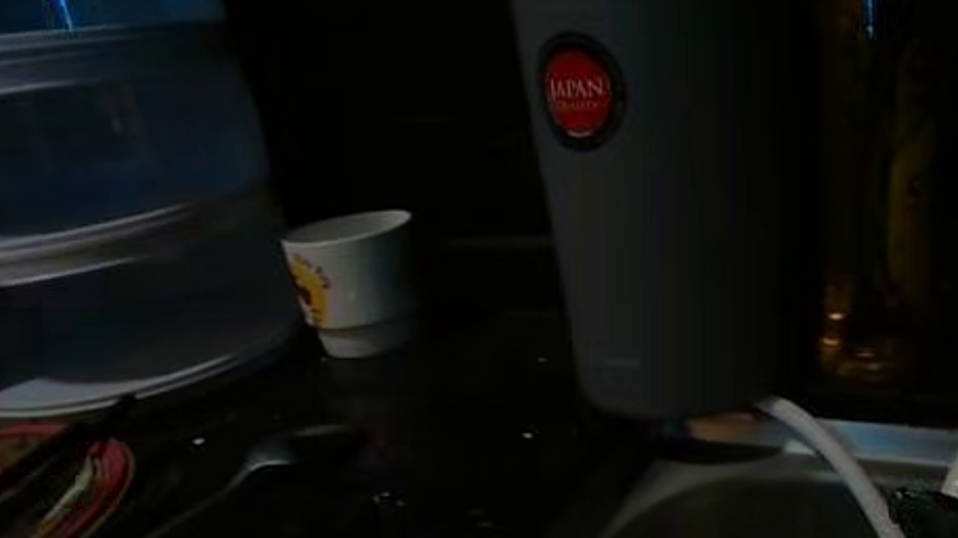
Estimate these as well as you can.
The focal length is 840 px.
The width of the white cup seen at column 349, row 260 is 7.3 centimetres.
